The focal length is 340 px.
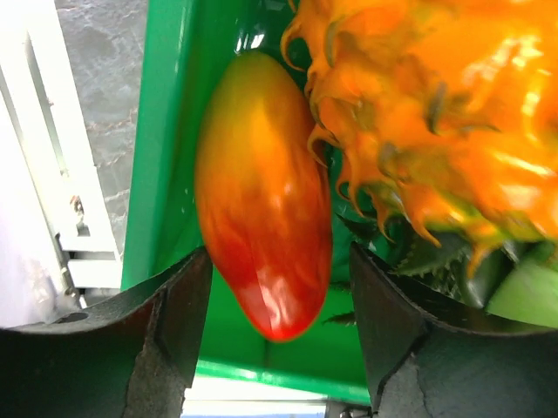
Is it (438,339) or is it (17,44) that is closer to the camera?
(438,339)

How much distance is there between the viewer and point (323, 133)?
0.10 meters

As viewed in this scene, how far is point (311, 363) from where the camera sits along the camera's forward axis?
0.515ft

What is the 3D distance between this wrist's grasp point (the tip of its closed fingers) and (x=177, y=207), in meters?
0.05

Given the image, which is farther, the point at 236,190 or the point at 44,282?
the point at 44,282

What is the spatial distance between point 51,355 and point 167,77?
2.81 inches

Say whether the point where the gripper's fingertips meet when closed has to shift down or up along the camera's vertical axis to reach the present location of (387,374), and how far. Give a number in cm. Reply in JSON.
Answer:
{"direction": "down", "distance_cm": 2.8}

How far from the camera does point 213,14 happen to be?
3.90 inches

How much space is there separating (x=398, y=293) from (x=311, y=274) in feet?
0.12

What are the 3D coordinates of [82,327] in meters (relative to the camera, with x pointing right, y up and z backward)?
(-0.037, -0.022, -0.062)

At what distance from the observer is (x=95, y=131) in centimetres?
15.8

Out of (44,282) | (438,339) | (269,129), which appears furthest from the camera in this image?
(44,282)

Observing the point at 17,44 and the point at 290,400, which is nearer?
the point at 17,44

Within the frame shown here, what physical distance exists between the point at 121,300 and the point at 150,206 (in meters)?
0.03

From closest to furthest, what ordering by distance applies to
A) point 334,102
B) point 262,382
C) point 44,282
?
point 334,102, point 262,382, point 44,282

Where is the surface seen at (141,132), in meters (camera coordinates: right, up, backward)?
(-0.041, 0.023, -0.099)

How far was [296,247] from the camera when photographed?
0.12m

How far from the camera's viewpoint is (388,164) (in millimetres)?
81

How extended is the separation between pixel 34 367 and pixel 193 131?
85 millimetres

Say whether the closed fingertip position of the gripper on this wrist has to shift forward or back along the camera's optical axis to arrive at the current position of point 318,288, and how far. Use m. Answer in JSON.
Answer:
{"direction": "back", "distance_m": 0.022}

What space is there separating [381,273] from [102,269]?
185 mm

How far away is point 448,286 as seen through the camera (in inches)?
4.11

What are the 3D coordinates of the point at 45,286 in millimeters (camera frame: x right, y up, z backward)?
(-170, -54, -241)

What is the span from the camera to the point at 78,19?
0.447 feet

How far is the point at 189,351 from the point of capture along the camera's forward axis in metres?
0.11

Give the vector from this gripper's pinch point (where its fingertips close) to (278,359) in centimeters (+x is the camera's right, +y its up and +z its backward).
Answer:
(-0.1, -4.8, -0.4)
